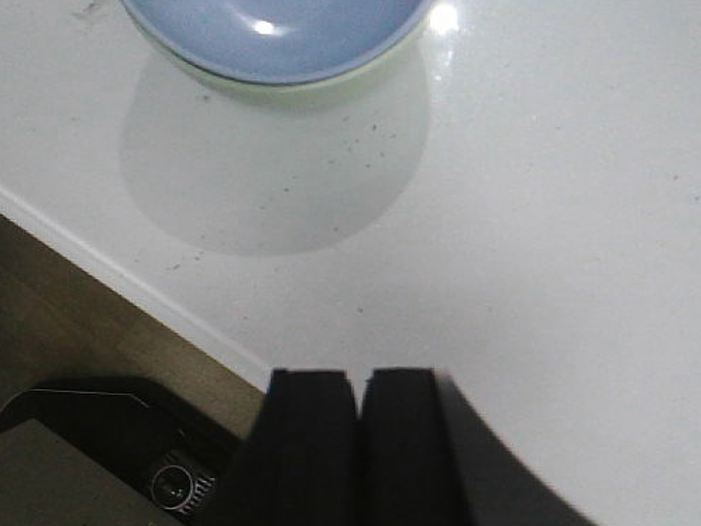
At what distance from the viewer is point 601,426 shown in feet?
0.914

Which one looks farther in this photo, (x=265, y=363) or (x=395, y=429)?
(x=265, y=363)

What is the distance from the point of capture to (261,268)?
11.69 inches

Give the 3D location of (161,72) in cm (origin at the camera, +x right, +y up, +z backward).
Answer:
(-8.8, 8.8, -32.0)

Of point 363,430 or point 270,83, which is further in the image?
point 270,83

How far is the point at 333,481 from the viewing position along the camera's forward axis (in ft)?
0.281

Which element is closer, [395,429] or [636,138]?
[395,429]

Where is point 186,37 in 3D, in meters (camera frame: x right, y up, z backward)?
(-0.067, 0.093, -0.283)

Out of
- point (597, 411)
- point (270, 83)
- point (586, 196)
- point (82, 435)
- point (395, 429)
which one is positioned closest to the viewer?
point (395, 429)

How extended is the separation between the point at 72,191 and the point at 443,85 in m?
0.173

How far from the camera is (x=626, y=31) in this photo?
12.53 inches

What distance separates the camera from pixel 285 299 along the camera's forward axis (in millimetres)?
294

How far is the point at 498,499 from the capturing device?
0.081m

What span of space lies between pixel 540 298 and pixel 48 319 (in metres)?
0.884

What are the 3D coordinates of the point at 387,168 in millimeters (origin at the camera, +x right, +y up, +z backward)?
(16, 42, -306)

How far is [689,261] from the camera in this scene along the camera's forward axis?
0.960 feet

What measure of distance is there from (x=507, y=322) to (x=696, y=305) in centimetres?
7.7

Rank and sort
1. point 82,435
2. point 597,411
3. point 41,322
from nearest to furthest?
point 597,411
point 82,435
point 41,322

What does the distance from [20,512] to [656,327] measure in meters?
0.618

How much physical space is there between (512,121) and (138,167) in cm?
16.8

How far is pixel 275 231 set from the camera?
0.301 meters

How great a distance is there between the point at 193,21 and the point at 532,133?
15.6 centimetres

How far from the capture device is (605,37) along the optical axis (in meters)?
0.318
